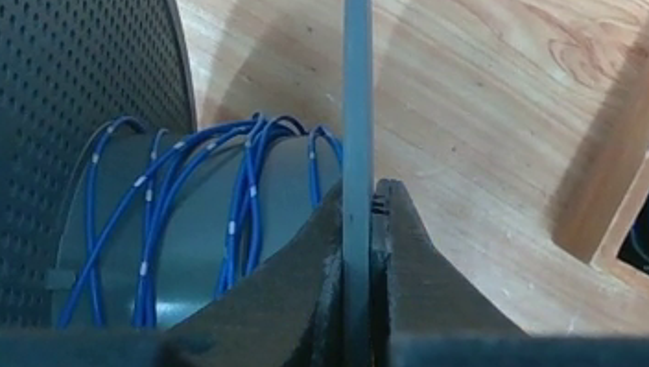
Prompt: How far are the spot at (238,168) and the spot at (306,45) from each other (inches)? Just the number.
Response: 5.4

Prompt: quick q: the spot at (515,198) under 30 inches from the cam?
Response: yes

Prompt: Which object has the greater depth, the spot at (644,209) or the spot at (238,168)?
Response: spot at (644,209)

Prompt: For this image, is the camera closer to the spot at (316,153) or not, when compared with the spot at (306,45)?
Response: yes

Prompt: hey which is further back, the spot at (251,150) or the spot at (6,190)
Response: spot at (251,150)

